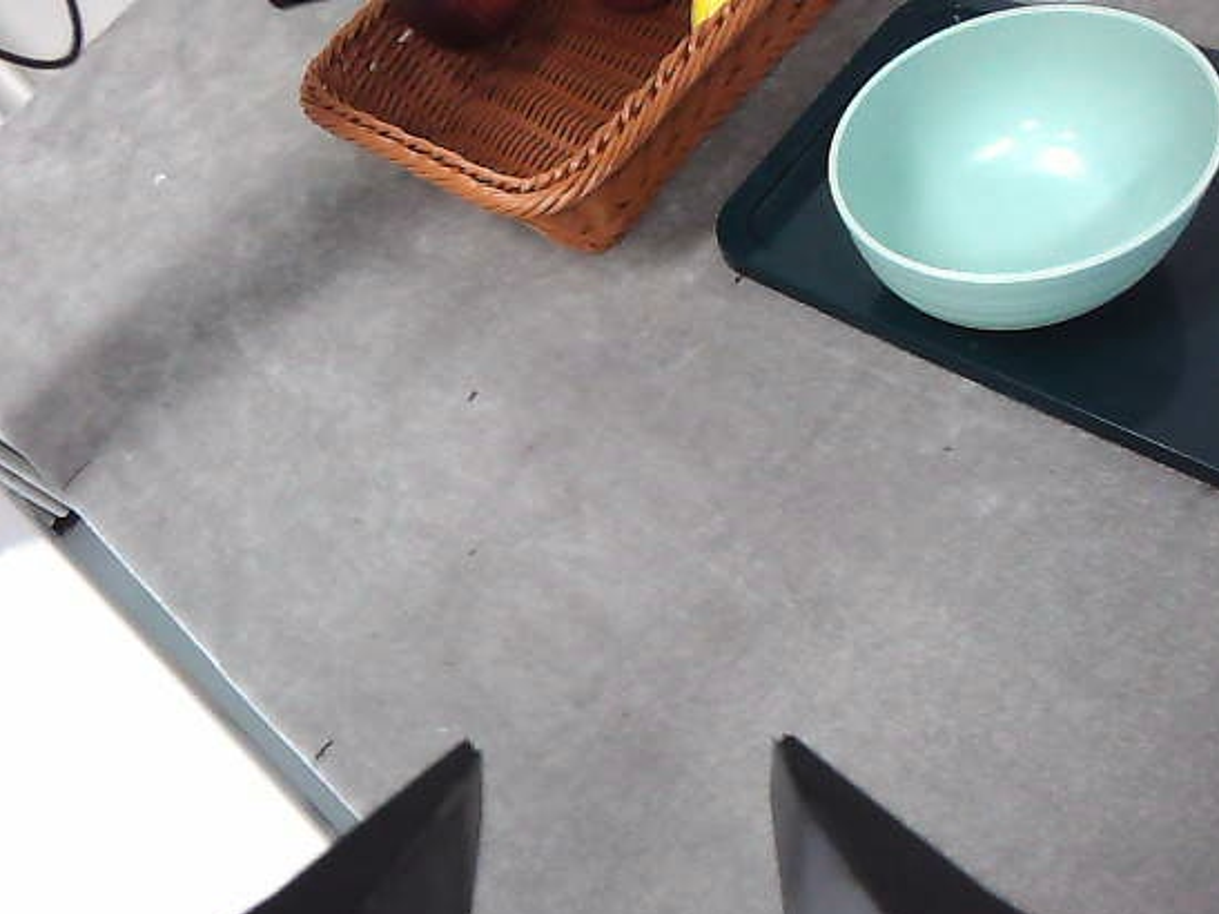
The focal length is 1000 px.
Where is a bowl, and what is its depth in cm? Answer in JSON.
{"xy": [1032, 154], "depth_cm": 37.7}
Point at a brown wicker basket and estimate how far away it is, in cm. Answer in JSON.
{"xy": [562, 123], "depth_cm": 48.4}
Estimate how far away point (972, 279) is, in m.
0.31
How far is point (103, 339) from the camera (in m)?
0.54
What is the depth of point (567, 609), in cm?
36.8
